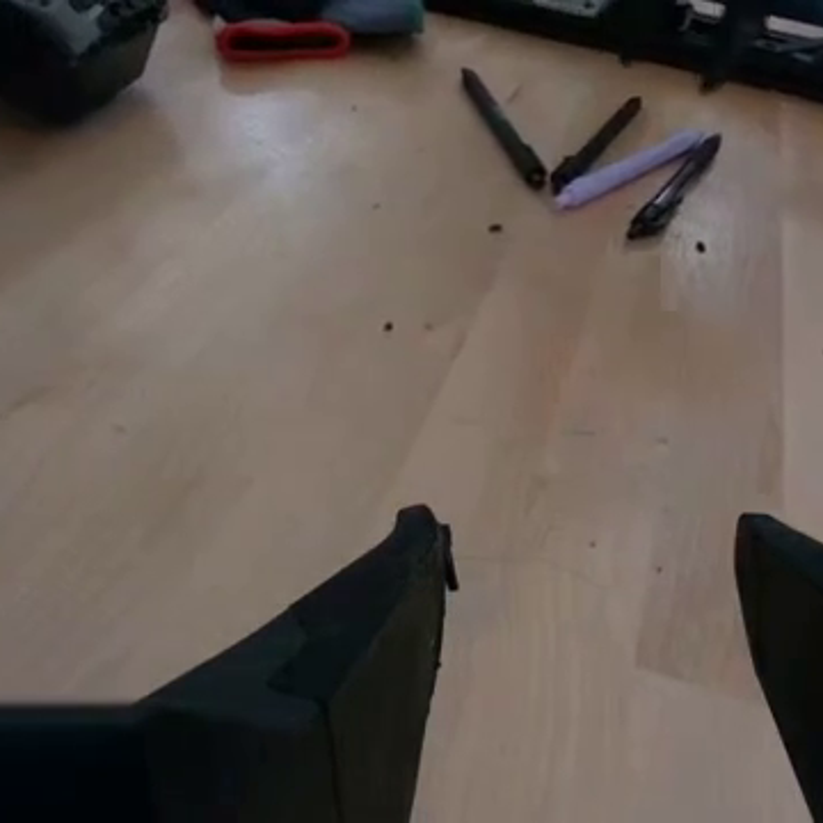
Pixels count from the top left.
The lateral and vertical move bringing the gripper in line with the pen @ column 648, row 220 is 5.2 centimeters right and 2.2 centimeters up.
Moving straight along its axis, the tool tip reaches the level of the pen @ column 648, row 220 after 27.9 centimeters.
